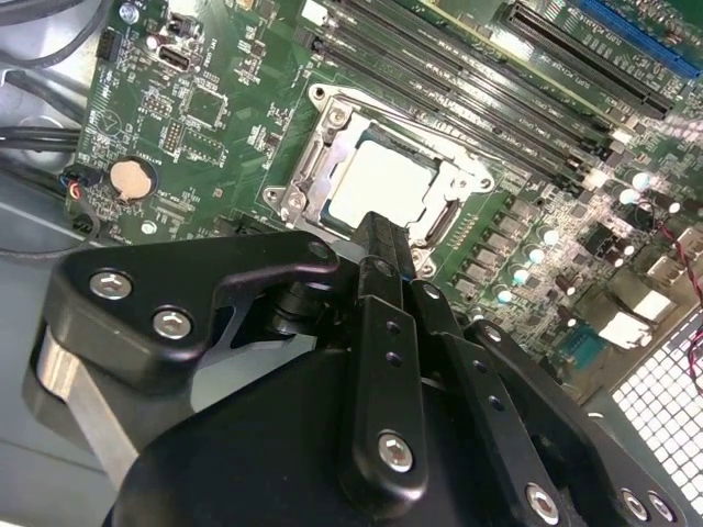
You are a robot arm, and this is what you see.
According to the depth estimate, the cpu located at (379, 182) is 216 millimetres from the camera.
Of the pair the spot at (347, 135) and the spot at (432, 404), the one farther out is the spot at (347, 135).
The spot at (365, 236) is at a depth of 151 millimetres.
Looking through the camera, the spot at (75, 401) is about 70 millimetres away.
